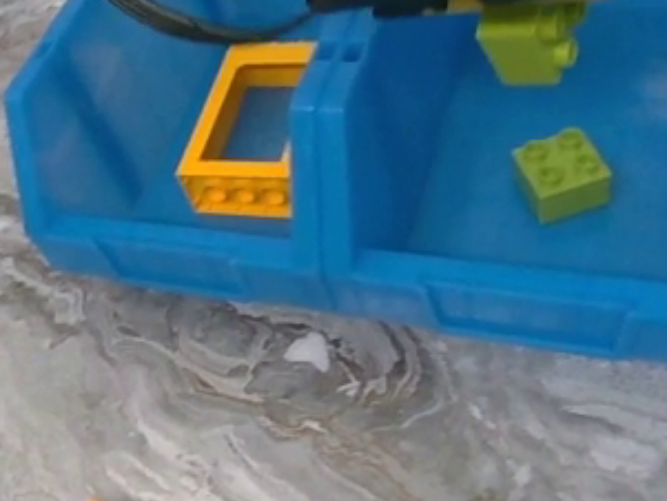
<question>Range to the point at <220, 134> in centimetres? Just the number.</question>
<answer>46.0</answer>
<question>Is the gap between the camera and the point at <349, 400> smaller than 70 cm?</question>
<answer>yes</answer>
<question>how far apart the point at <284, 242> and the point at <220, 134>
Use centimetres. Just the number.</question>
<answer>12.2</answer>
